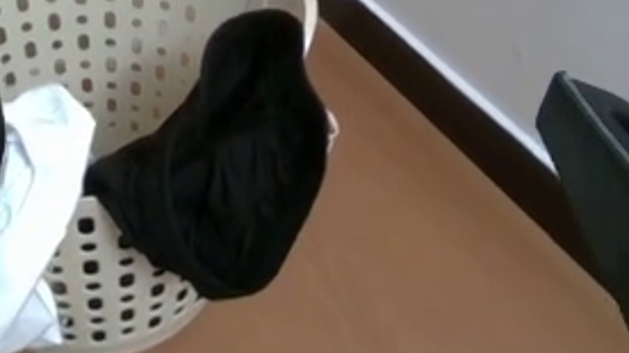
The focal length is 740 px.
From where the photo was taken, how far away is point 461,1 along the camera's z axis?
3.569 feet

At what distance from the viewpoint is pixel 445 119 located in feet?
3.832

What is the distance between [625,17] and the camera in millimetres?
896

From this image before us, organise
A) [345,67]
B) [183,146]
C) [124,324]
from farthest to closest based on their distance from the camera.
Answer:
1. [345,67]
2. [124,324]
3. [183,146]

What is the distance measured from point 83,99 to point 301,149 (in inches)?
17.67

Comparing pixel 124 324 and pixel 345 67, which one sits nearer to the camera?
pixel 124 324

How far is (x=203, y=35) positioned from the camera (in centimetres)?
86.2

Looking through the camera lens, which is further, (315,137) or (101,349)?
(101,349)

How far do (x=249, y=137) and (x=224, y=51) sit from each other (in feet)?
0.254

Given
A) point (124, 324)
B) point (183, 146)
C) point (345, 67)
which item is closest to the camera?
point (183, 146)

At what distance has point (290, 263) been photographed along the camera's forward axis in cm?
95.6

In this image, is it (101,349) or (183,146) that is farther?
(101,349)

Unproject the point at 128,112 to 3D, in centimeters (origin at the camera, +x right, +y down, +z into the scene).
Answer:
(-25.3, -8.7, 97.3)

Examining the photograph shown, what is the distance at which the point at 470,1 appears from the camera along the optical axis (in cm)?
107.2

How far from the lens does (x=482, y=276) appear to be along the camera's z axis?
1000 mm

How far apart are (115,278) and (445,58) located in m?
0.665

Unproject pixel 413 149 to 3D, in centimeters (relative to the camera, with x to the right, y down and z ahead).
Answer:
(14.6, -4.3, 114.1)

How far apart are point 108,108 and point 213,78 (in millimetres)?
413

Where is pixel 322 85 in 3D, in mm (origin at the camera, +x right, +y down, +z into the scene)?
(10, -150, 1204)

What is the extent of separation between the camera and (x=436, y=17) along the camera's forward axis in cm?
114.2

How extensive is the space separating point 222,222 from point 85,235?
143 mm

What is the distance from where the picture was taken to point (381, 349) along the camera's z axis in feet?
2.949

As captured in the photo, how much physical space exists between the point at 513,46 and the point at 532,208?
23.1 centimetres
